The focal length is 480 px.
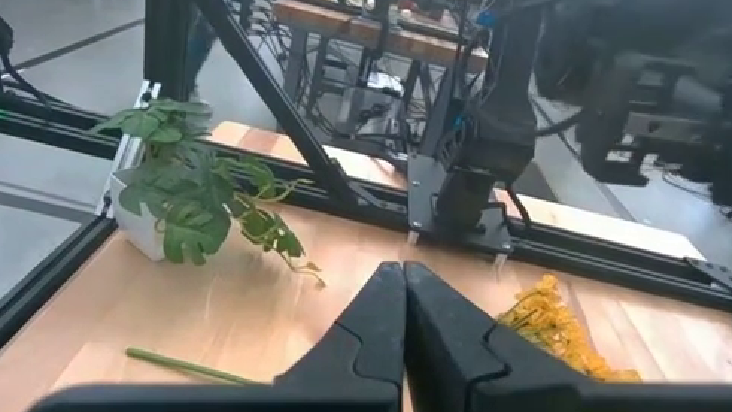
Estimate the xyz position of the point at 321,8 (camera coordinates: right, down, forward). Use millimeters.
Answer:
(-159, -697, 1700)

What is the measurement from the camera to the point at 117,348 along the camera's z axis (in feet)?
1.141

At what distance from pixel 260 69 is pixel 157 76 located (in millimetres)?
109

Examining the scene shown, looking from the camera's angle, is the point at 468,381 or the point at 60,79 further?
the point at 60,79

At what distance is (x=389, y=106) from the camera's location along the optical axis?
9.774ft

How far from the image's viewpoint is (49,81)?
2.498m

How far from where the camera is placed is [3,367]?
1.029 feet

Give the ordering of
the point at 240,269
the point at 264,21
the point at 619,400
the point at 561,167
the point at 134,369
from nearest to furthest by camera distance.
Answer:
1. the point at 619,400
2. the point at 134,369
3. the point at 240,269
4. the point at 264,21
5. the point at 561,167

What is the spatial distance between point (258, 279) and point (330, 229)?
0.409 ft

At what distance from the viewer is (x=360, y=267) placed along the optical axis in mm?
499

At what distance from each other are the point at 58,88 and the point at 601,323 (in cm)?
277.5

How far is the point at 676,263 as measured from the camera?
0.631 metres

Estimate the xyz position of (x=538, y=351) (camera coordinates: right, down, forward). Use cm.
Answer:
(2.4, 2.0, 6.7)

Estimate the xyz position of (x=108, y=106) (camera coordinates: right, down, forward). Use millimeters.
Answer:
(-1309, -502, 2403)

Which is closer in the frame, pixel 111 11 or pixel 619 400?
pixel 619 400

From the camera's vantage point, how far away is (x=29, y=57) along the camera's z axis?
8.601 ft

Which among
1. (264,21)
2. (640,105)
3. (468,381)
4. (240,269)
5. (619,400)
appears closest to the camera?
(619,400)

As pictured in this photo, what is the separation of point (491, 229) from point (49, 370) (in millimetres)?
457

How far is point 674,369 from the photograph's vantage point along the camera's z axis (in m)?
0.480

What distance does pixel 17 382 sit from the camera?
12.07 inches

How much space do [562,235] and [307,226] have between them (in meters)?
0.326

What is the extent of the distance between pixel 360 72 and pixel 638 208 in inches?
78.44

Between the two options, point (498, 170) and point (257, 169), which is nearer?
point (257, 169)
